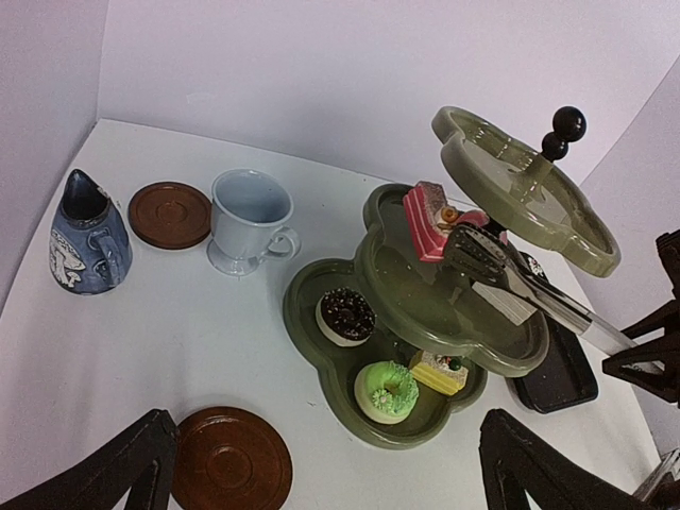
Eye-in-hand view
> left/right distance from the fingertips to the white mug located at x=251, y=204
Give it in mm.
88 left
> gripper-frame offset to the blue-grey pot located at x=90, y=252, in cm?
21.7 left, 3.5 down, 19.0 forward
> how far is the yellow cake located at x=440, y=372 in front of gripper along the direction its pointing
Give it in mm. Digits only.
222
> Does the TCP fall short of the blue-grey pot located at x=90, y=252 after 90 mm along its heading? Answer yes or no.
yes
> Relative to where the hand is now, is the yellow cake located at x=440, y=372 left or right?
right
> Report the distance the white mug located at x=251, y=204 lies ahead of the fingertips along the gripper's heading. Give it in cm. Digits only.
32.0
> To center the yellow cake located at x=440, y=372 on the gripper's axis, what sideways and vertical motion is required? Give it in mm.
126 right, 200 down
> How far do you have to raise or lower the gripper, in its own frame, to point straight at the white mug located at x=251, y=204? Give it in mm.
38 down
